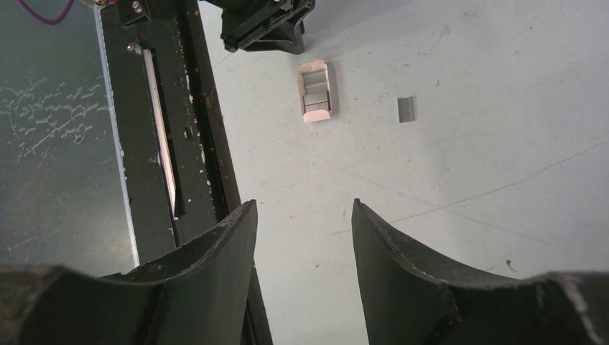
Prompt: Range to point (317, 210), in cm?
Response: 33.8 centimetres.

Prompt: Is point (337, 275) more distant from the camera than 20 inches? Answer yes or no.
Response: no

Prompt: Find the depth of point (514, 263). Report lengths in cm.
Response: 28.3 centimetres from the camera.

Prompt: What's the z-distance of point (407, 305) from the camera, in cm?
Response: Its depth is about 6.6 centimetres.

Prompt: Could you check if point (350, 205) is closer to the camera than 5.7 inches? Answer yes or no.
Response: no

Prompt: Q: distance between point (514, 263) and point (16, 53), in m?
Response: About 0.736 metres.

